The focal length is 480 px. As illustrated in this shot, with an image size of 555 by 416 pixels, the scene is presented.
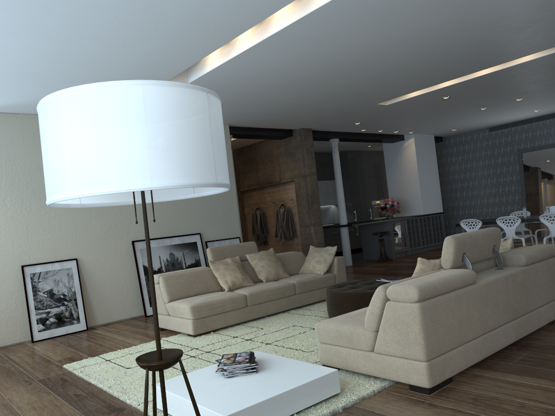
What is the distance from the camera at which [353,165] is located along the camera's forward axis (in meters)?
14.0

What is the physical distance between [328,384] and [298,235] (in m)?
7.05

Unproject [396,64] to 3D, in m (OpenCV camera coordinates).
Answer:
(1.50, -1.81, 6.05)

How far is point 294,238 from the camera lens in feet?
33.6

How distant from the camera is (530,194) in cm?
1174

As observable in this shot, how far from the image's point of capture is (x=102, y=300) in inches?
270

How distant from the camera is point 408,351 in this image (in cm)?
312

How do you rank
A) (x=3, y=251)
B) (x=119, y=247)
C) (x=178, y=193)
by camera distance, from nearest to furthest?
(x=178, y=193)
(x=3, y=251)
(x=119, y=247)

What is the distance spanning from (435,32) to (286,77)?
188 cm

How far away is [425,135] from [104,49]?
9.70 m

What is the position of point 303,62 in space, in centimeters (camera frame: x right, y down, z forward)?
(31, -169, 559)

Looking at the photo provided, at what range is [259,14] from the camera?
4165mm

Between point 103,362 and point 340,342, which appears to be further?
point 103,362

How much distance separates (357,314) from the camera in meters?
3.82

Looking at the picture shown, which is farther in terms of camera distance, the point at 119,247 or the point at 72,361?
the point at 119,247

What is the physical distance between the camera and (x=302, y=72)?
5975mm

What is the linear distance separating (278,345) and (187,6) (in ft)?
10.2

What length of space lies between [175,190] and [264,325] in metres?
3.61

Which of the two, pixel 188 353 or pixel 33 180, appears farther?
pixel 33 180

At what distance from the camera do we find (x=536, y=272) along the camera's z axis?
414cm

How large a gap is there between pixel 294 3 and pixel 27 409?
13.2 feet

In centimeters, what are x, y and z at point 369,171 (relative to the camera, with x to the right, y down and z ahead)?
(279, -110, 1449)

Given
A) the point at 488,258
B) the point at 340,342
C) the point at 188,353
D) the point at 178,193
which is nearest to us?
the point at 178,193
